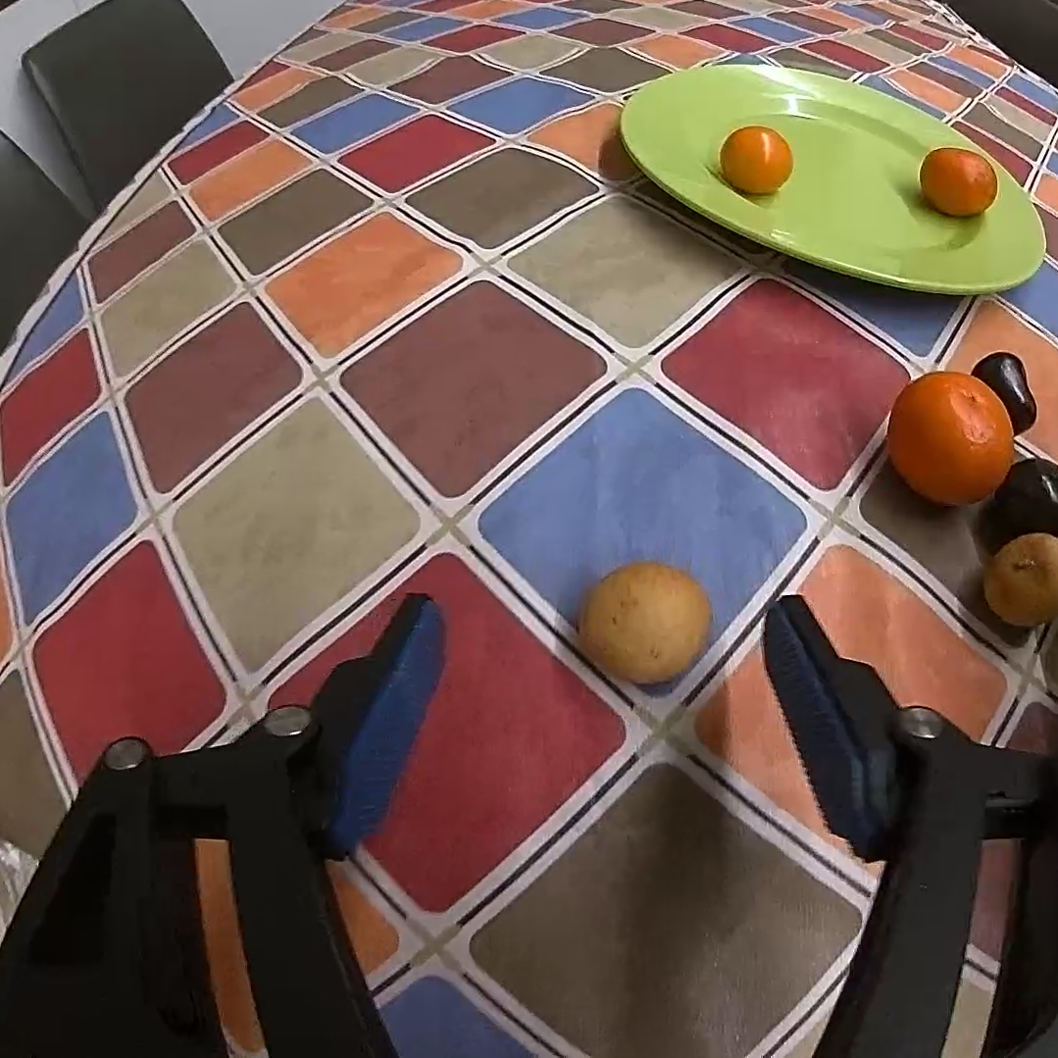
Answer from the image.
Q: Asked which side of the small orange at (950, 431) the tan round fruit at (645, 617) is on, which answer would be the truth, right or left? Format: JSON
A: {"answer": "left"}
Q: If the arm must stay on the far side of the small orange at (950, 431) from the tan round fruit at (645, 617), which side of the small orange at (950, 431) should it be on, right or left? Format: JSON
A: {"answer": "right"}
Q: Were the photo printed and hung upside down on a wall, which of the tan round fruit at (645, 617) or the small orange at (950, 431) would be seen nearer the ceiling? Format: JSON
A: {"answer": "the tan round fruit"}
Q: Compared with the left side of the image, does the right side show more or less of the green plate at (852, 210)? Format: JSON
A: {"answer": "more"}
